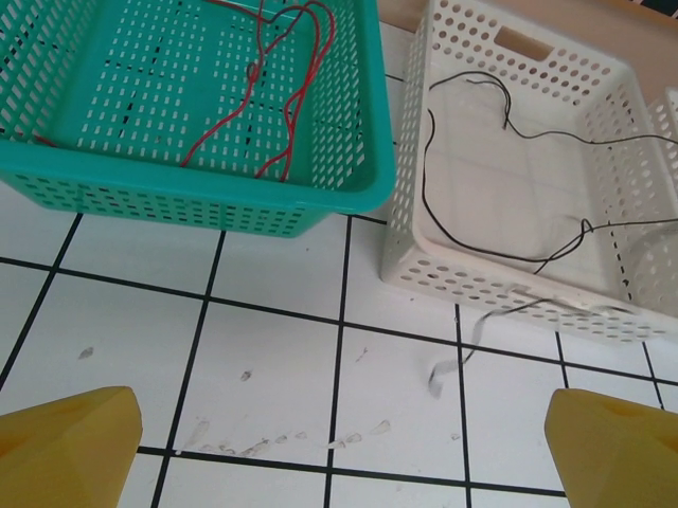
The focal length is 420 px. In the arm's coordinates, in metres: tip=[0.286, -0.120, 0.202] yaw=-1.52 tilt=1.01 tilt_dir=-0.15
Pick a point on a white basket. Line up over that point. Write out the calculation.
White basket: at (506, 193)
Going straight down, the gripper lands at: (241, 462)
Gap right in the image ≈ 0.239 m
Gap up in the image ≈ 0.256 m
Image right, in the arm's axes = (cos(yaw), sin(yaw)) = (cos(-1.52), sin(-1.52)) = (0.051, -0.999)
Image up, in the arm's axes = (-sin(yaw), cos(yaw)) = (0.999, 0.051)
Move = gap right · image right + gap up · image up = 0.239 · (0.051, -0.999) + 0.256 · (0.999, 0.051) = (0.268, -0.226) m
Target = tip + move = (0.286, -0.120) + (0.268, -0.226) = (0.554, -0.346) m
Distance to move = √(0.268² + (-0.226)²) = 0.351 m
Lined up to begin with (within 0.02 m)? 0.351 ≥ 0.02, so no
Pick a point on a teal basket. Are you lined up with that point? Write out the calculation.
Teal basket: at (119, 79)
Going straight down, the gripper lands at: (241, 462)
Gap right in the image ≈ -0.138 m
Gap up in the image ≈ 0.291 m
Image right, in the arm's axes = (cos(yaw), sin(yaw)) = (cos(-1.52), sin(-1.52)) = (0.051, -0.999)
Image up, in the arm's axes = (-sin(yaw), cos(yaw)) = (0.999, 0.051)
Move = gap right · image right + gap up · image up = -0.138 · (0.051, -0.999) + 0.291 · (0.999, 0.051) = (0.284, 0.153) m
Target = tip + move = (0.286, -0.120) + (0.284, 0.153) = (0.570, 0.033) m
Distance to move = √(0.284² + 0.153²) = 0.323 m
Lined up (within 0.02 m)? 0.323 ≥ 0.02, so no
